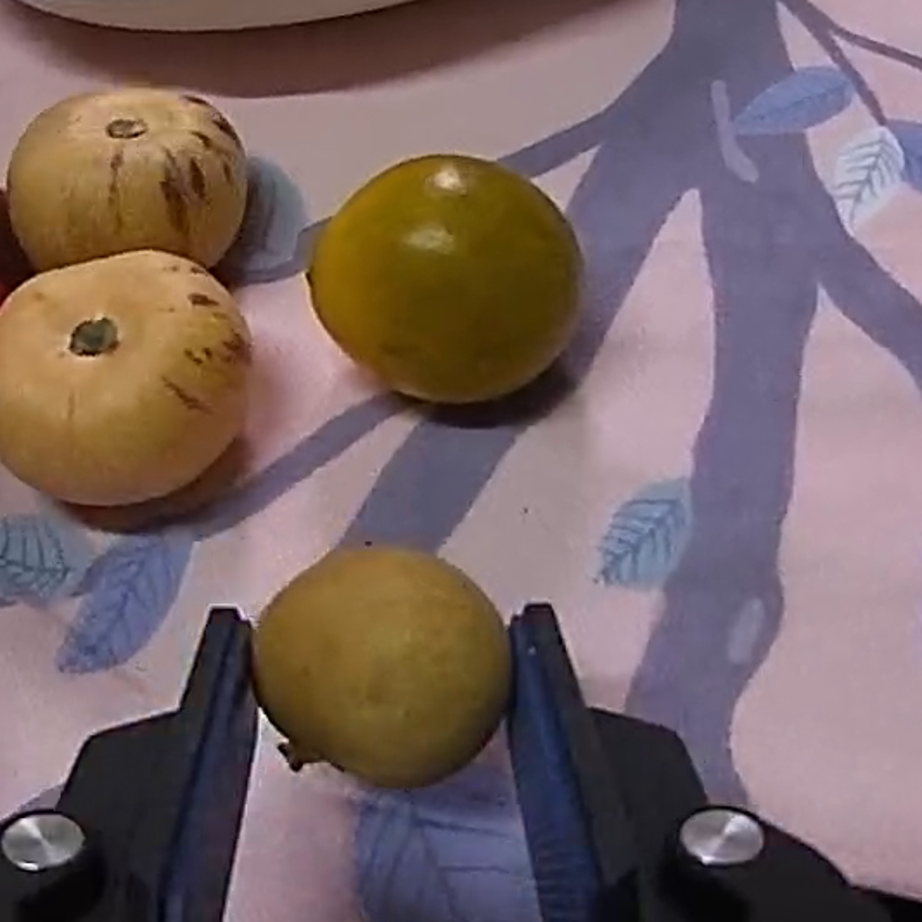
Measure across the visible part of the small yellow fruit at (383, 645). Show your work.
Real size ≈ 2.7 cm
Endpoints: (383, 547), (383, 789)
Apparent size = 789 − 547 = 242 px
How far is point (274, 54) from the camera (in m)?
0.24
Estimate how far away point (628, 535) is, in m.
0.15
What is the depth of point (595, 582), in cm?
14.9
